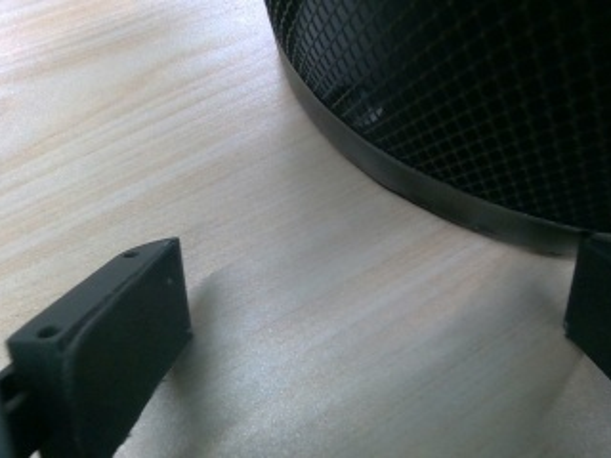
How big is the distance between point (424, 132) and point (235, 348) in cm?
6.6

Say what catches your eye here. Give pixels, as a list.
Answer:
- mesh wall (543,105)

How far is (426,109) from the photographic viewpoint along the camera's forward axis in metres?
0.079

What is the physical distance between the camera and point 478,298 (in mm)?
102

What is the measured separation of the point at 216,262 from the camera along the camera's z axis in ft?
0.365

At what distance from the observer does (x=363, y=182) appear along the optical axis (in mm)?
119

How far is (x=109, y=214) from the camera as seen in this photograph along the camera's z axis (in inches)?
4.71

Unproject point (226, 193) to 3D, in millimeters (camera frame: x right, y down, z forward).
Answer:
(-22, -10, 120)

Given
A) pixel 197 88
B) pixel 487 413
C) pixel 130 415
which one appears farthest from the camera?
pixel 197 88

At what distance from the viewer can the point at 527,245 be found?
97 mm

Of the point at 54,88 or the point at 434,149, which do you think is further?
the point at 54,88

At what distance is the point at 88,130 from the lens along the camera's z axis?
13.4cm

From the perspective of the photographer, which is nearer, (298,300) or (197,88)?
(298,300)

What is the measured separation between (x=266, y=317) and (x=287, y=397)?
20mm

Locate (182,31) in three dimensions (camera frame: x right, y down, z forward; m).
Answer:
(-0.044, -0.071, 0.151)

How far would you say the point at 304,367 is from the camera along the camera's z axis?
3.85 inches

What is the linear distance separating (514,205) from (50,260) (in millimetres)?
116
